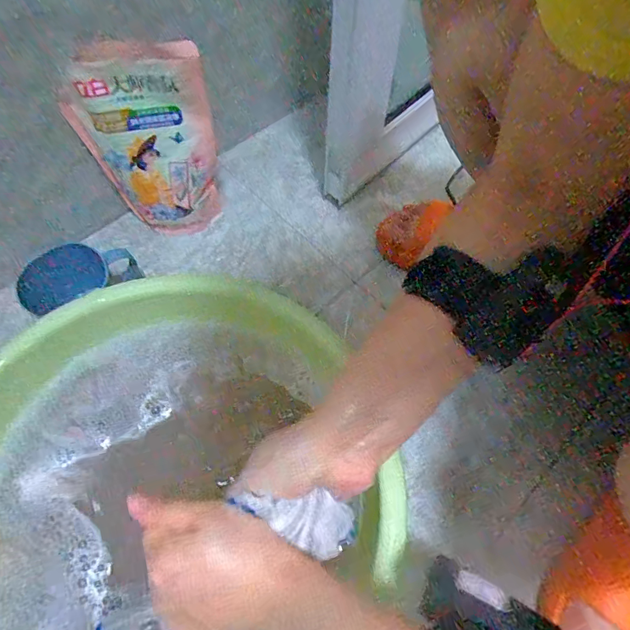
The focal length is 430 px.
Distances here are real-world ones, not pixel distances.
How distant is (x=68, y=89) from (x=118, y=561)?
0.420 meters

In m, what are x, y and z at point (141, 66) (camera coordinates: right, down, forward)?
(-0.162, -0.232, 0.401)

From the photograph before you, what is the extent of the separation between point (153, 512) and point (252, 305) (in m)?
0.225

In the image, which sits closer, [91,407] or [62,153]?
[91,407]

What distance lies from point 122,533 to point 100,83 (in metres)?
0.403

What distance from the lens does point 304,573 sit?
0.245 meters

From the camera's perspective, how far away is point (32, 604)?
1.045 feet

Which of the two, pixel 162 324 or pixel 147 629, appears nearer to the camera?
pixel 147 629

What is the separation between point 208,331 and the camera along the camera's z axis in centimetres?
42.1

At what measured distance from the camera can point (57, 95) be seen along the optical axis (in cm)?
40.9

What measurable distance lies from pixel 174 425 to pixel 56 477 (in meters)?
0.101

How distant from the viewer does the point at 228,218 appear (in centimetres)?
56.0

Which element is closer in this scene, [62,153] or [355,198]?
[62,153]

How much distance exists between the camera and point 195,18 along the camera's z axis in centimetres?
38.3

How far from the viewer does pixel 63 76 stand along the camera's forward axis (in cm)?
39.5

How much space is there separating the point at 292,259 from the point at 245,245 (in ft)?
0.213

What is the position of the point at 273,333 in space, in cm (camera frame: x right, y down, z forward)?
(-4.2, 1.9, 43.4)

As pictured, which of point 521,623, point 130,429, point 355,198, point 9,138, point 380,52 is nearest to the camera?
point 521,623

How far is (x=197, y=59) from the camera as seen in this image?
0.424 meters

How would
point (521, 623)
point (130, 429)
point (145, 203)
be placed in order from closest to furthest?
1. point (521, 623)
2. point (130, 429)
3. point (145, 203)

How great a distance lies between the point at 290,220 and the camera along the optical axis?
0.583 m

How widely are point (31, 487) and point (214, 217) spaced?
0.351 m

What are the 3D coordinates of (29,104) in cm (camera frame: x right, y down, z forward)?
(-27.3, -20.1, 41.0)
